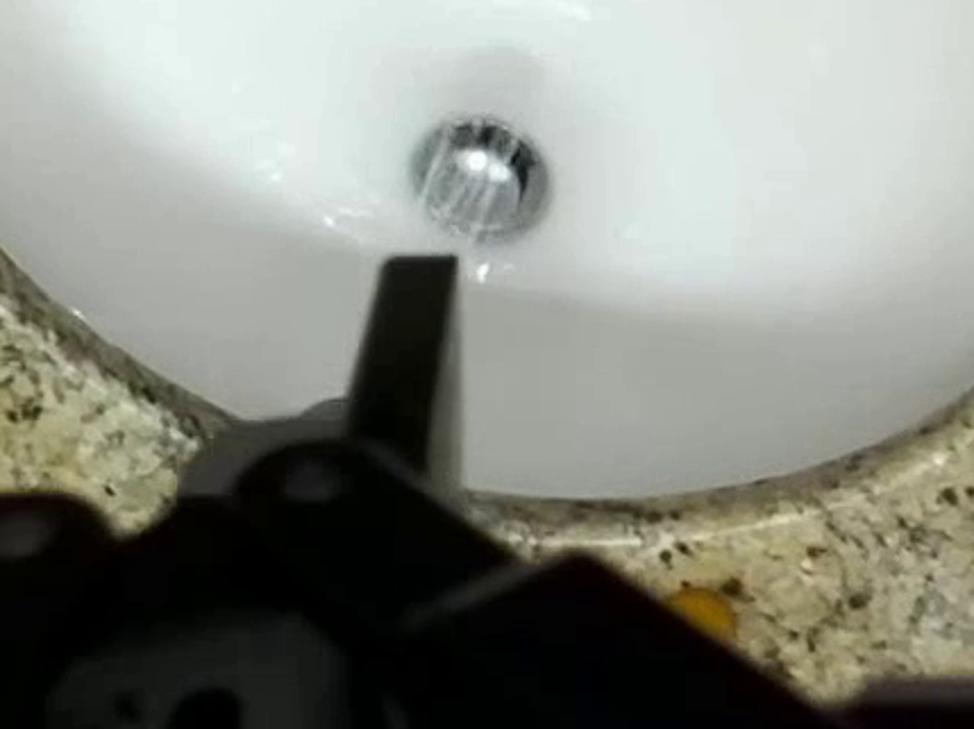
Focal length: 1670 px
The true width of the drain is 0.044 m.
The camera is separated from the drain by 0.537 m.
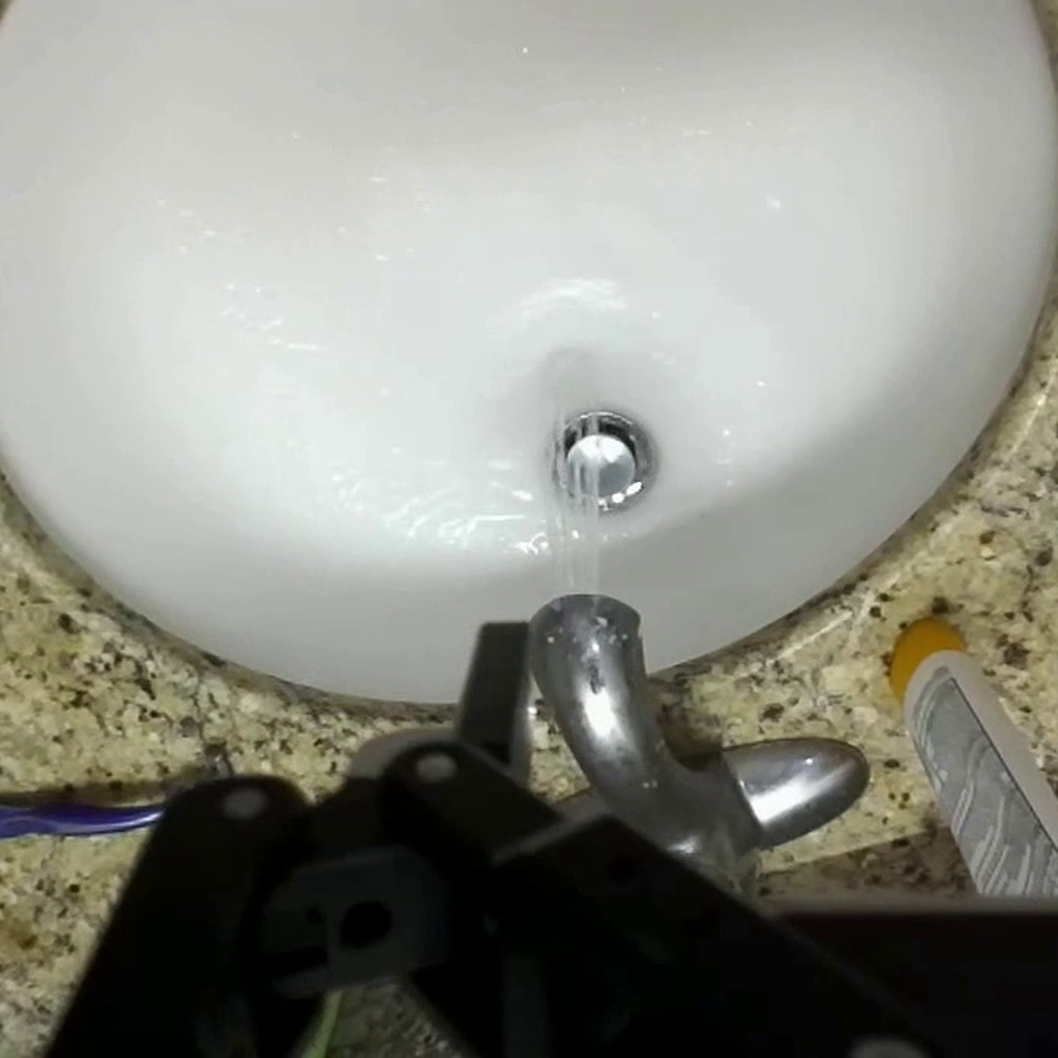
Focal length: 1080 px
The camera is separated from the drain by 0.413 m.
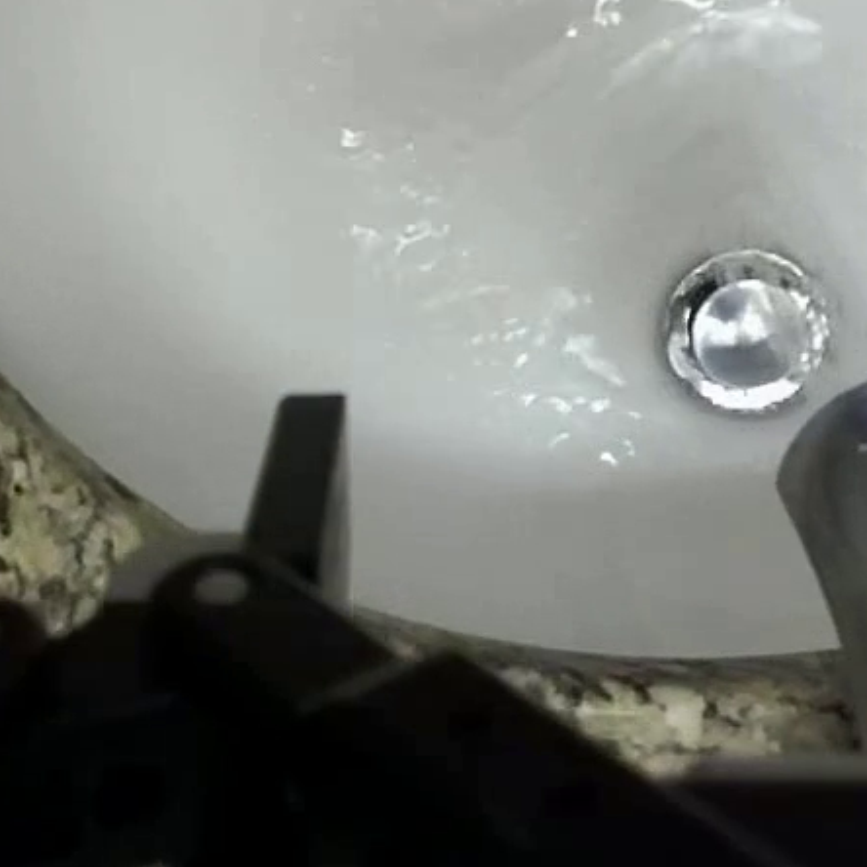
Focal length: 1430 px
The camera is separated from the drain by 0.321 m.
